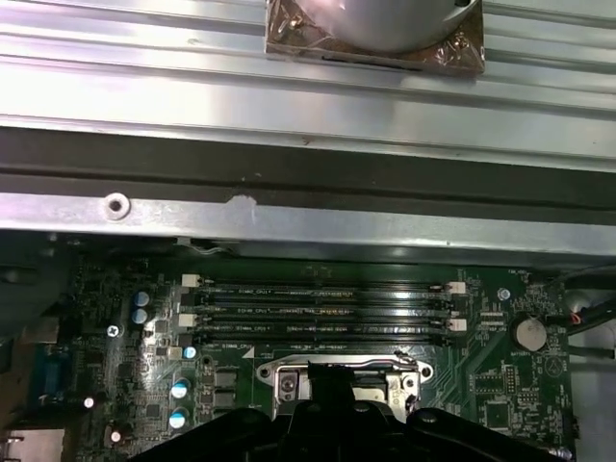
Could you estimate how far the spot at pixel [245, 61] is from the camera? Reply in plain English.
25.6 centimeters.
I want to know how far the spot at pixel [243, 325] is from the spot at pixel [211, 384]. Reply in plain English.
3.6 centimeters or so.
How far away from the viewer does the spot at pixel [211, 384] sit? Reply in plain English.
Around 20.9 centimeters.
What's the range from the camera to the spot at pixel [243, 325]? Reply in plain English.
The depth is 21.4 centimeters.
